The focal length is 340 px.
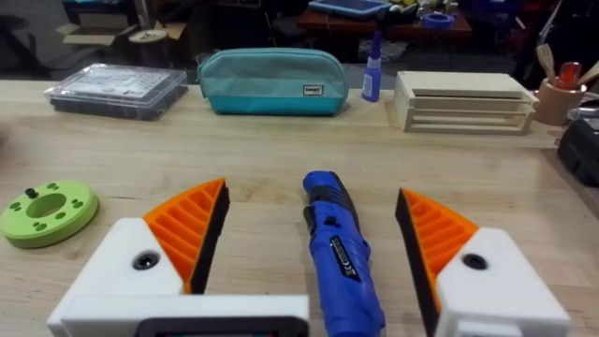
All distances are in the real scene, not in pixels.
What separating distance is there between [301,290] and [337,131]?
0.280 m

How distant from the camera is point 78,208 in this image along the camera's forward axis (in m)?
0.372

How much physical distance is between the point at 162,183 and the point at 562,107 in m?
0.598

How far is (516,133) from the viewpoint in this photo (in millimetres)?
524

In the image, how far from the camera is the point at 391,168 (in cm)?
46.2

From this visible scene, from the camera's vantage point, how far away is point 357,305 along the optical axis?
0.852 ft

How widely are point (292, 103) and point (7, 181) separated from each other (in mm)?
402

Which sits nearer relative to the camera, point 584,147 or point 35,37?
point 584,147

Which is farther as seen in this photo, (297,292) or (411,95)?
(411,95)

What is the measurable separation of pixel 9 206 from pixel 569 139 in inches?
26.88

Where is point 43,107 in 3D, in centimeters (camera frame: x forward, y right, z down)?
(59.7, -45.4, -9.9)

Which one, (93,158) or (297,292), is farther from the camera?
(93,158)

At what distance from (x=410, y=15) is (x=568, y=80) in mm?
932

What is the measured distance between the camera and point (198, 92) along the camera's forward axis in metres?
0.644

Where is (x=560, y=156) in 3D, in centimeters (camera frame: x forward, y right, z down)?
(47.3, 35.5, -1.0)

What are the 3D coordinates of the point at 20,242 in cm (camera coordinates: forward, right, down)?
(34.8, -28.9, 8.1)

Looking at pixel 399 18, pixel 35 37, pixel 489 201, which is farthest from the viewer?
pixel 35 37

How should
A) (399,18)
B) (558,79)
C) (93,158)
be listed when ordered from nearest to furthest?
(93,158) < (558,79) < (399,18)

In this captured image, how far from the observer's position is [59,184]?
403mm

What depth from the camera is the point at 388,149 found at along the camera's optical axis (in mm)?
496

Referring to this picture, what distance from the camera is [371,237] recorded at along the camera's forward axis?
1.204ft

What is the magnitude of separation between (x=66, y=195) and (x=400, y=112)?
1.560 ft

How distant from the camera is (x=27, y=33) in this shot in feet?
9.076
